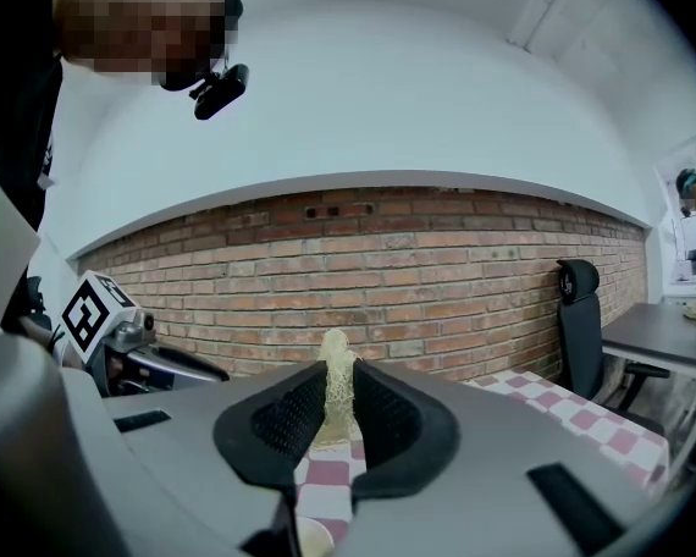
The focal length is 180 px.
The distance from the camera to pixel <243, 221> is 611 millimetres.
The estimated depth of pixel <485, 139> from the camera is 457 millimetres.
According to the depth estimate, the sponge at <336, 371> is 110 millimetres from the camera.
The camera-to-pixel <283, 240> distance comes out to 605 millimetres.
